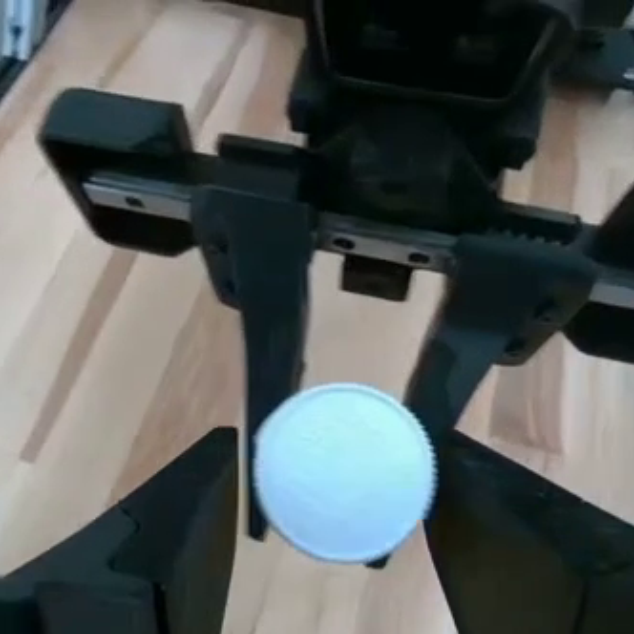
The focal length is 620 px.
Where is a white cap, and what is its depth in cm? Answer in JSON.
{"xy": [342, 474], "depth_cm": 9.2}
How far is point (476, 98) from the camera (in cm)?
14.1
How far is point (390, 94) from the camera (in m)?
0.146
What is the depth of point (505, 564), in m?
0.072
